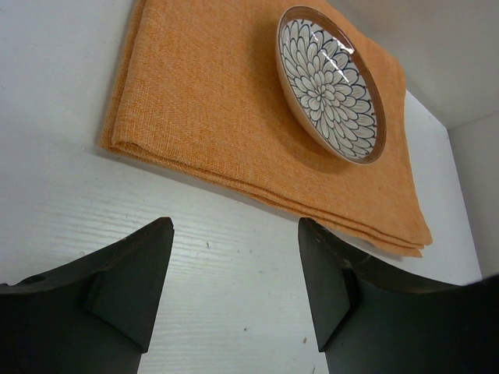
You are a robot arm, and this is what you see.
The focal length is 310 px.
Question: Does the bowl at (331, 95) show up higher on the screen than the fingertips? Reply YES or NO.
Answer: YES

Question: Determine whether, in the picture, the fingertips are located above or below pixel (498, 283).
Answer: Above

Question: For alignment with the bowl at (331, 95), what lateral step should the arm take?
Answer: 11.3 centimeters right

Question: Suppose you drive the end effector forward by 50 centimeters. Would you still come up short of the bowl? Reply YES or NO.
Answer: NO

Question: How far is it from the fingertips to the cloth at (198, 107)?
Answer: Approx. 14.0 centimeters

